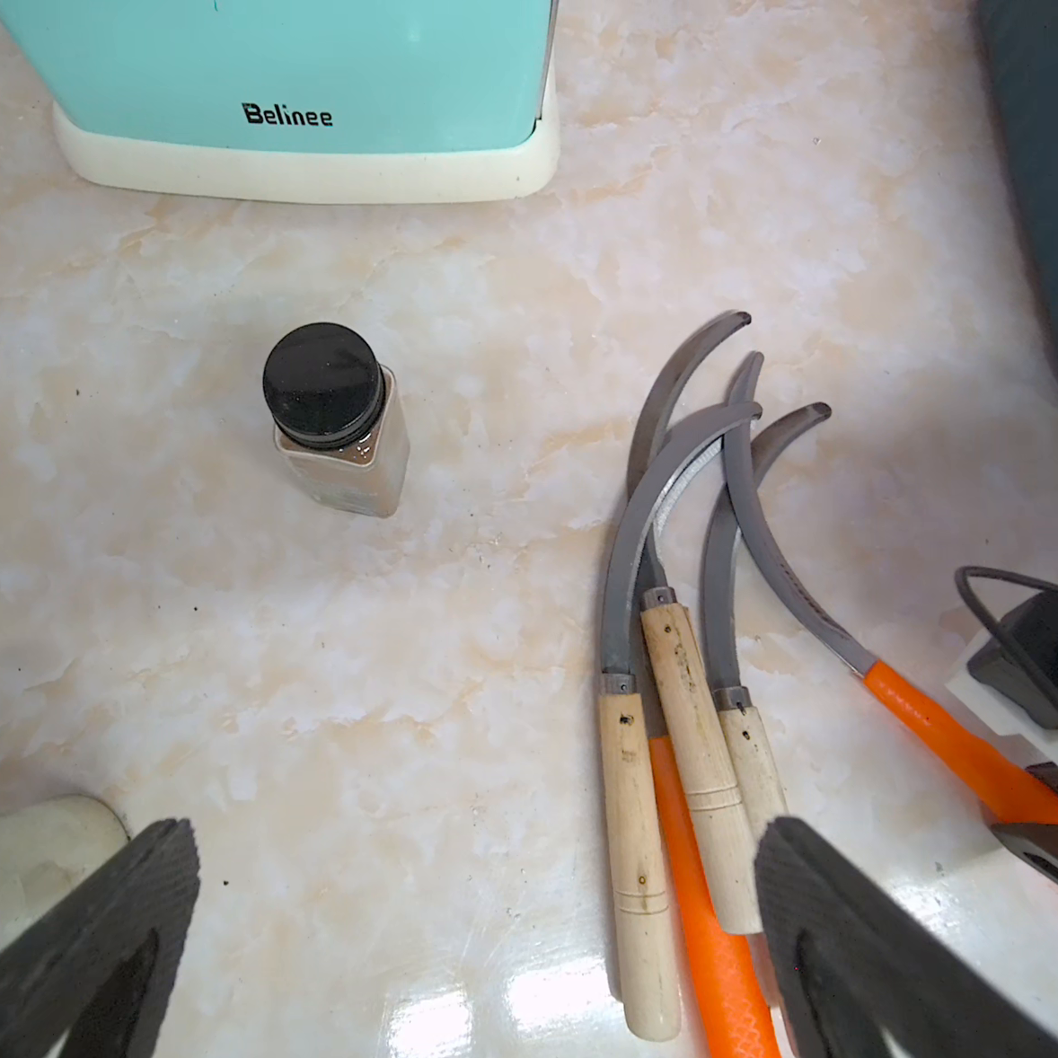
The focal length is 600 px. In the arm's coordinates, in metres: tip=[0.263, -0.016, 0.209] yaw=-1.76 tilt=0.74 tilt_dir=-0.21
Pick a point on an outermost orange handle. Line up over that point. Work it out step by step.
Outermost orange handle: at (723, 974)
Where the gripper would land: (463, 751)
Gap right in the image ≈ 0.106 m
Gap up in the image ≈ -0.081 m
Image right, in the arm's axes = (cos(yaw), sin(yaw)) = (cos(-1.76), sin(-1.76)) = (-0.188, -0.982)
Image up, in the arm's axes = (-sin(yaw), cos(yaw)) = (0.982, -0.188)
Move = gap right × image right + gap up × image up = 0.106 × (-0.188, -0.982) + (-0.081) × (0.982, -0.188) = (-0.099, -0.089) m
Target = tip + move = (0.263, -0.016) + (-0.099, -0.089) = (0.164, -0.105) m
Length of the move = √((-0.099)² + (-0.089)²) = 0.133 m
Lined up to begin with (within 0.02 m)? 0.133 ≥ 0.02, so no
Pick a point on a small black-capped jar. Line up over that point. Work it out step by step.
Small black-capped jar: at (333, 401)
Where the gripper would land: (463, 751)
Gap right in the image ≈ -0.045 m
Gap up in the image ≈ 0.117 m
Image right, in the arm's axes = (cos(yaw), sin(yaw)) = (cos(-1.76), sin(-1.76)) = (-0.188, -0.982)
Image up, in the arm's axes = (-sin(yaw), cos(yaw)) = (0.982, -0.188)
Move = gap right × image right + gap up × image up = -0.045 × (-0.188, -0.982) + 0.117 × (0.982, -0.188) = (0.123, 0.022) m
Target = tip + move = (0.263, -0.016) + (0.123, 0.022) = (0.386, 0.006) m
Length of the move = √(0.123² + 0.022²) = 0.125 m
Lined up to begin with (within 0.02 m)? 0.125 ≥ 0.02, so no
